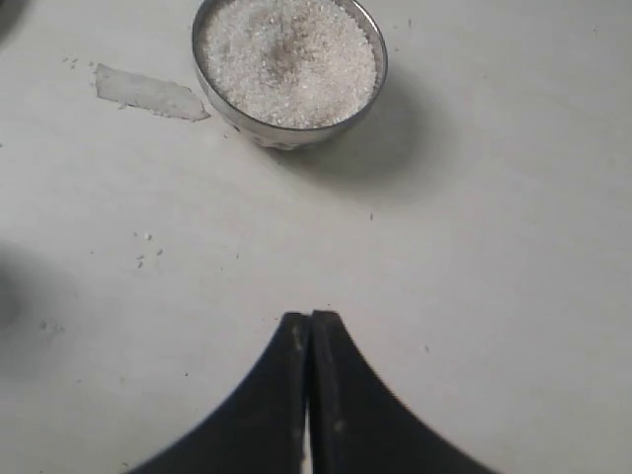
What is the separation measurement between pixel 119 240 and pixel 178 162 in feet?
0.232

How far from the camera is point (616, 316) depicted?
37.9 cm

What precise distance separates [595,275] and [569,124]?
14.1cm

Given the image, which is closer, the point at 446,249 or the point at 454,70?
the point at 446,249

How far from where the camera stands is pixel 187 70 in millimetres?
393

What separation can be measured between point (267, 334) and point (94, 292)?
4.51 inches

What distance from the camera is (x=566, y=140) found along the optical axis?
438 millimetres

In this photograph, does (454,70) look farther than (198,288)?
Yes

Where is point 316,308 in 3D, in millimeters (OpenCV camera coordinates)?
(2, 65, 345)

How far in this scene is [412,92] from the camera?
42.7cm

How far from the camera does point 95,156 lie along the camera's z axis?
13.86 inches

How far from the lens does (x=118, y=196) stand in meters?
0.344

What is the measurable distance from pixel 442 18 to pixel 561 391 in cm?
34.0

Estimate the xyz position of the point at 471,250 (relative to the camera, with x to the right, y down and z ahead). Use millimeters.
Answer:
(122, 26, 378)

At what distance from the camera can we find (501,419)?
332mm

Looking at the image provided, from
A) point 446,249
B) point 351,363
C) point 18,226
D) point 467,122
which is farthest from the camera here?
point 467,122

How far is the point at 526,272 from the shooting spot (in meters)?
0.379

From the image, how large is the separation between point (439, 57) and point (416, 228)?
174 mm

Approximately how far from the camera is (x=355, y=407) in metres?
0.076

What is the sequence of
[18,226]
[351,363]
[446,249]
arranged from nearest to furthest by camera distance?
[351,363], [18,226], [446,249]

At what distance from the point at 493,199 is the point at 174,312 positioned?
10.32 inches

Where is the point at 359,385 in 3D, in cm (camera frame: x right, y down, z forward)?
(0.8, 2.9, 8.3)

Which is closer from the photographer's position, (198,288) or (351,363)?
(351,363)
